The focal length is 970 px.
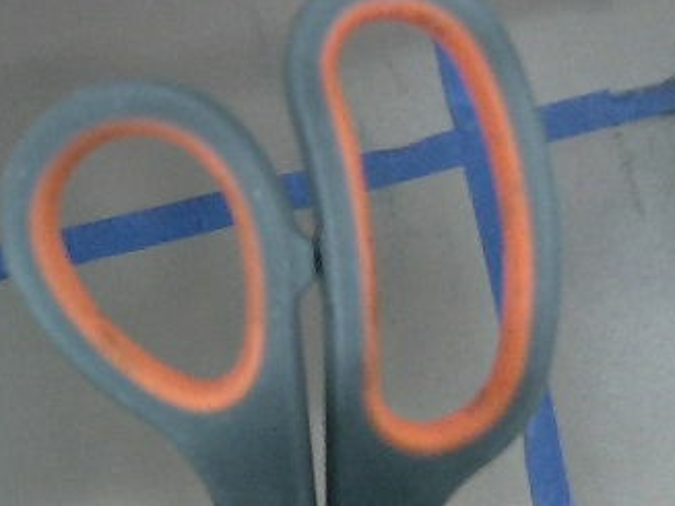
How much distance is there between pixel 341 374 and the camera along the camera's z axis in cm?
14.1

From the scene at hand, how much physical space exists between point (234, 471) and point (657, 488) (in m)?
0.161

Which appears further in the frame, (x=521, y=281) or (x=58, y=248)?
(x=521, y=281)

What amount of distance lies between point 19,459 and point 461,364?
11.9 cm

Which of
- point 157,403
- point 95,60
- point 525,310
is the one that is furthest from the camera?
point 95,60

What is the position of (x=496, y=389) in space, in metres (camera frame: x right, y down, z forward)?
(0.024, 0.021, 0.150)

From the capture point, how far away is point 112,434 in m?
0.248

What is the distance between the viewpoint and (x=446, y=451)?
0.142m

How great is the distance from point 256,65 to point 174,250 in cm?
5.1

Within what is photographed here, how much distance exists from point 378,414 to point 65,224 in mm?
130

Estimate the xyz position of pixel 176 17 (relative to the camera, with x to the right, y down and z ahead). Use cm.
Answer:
(-4.0, -5.8, 24.3)

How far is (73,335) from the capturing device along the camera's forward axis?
0.140 meters

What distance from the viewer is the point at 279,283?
0.455 feet

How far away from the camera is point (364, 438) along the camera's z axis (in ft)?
0.462

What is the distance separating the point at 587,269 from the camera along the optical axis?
10.11 inches

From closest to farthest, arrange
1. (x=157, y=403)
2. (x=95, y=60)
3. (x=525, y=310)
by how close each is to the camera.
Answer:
(x=157, y=403) < (x=525, y=310) < (x=95, y=60)

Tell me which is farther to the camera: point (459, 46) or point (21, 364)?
point (21, 364)

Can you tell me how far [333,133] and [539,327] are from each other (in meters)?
0.050

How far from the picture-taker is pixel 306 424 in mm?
142

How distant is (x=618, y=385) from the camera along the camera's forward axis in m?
0.260

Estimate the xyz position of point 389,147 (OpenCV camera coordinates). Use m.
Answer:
(0.013, -0.026, 0.250)

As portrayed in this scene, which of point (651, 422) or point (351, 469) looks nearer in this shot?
point (351, 469)

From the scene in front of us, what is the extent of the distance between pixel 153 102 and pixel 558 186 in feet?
0.459
